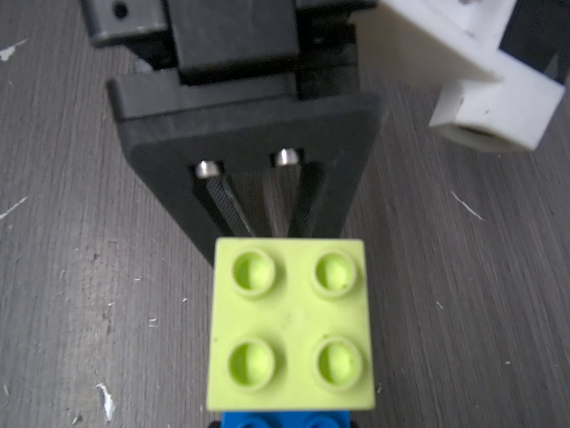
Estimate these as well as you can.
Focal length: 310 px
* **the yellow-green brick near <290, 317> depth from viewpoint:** 7 cm
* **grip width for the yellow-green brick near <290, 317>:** 3 cm
